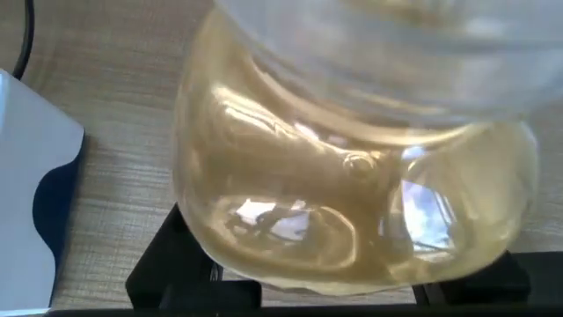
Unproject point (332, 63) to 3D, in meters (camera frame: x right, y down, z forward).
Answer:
(0.039, -0.069, 0.212)

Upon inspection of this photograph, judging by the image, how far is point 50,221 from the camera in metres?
0.170

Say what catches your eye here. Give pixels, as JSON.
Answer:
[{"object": "bottle", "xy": [353, 176]}]

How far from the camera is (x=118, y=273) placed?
191mm

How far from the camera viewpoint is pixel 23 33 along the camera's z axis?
0.236 metres

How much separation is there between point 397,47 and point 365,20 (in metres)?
0.032

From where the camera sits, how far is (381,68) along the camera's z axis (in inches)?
8.54

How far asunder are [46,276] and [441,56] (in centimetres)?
30.5

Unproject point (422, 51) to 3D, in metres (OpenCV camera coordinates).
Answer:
(0.110, -0.082, 0.219)

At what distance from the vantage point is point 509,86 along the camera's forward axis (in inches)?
8.84

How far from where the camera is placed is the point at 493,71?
0.731 ft

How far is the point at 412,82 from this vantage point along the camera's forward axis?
0.710ft

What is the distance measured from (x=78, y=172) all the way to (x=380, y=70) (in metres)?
0.236

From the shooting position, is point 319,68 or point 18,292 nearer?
point 18,292

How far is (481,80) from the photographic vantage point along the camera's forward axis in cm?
22.1
